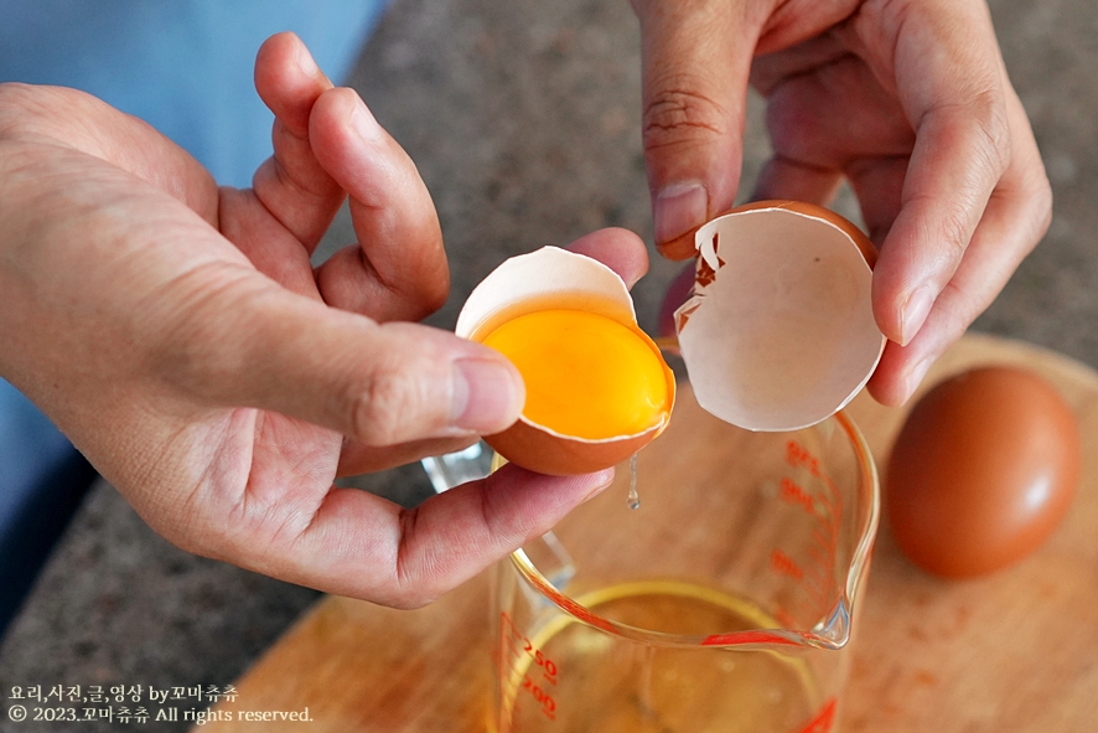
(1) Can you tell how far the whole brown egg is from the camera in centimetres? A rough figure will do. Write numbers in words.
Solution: thirty-three centimetres
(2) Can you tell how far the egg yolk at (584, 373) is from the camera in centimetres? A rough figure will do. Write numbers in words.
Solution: twenty-eight centimetres
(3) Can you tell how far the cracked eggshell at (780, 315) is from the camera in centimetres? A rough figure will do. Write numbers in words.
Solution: thirty-two centimetres
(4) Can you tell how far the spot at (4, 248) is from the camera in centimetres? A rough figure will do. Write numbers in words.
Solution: twenty-six centimetres
